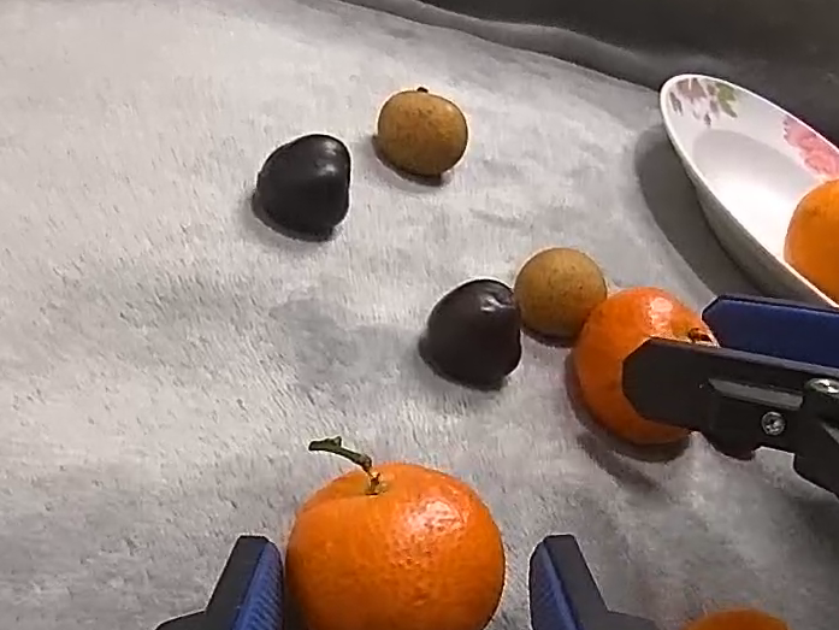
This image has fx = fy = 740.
is the brown fruit at 418,131 thinner than 1.5 cm across
Answer:
Nope
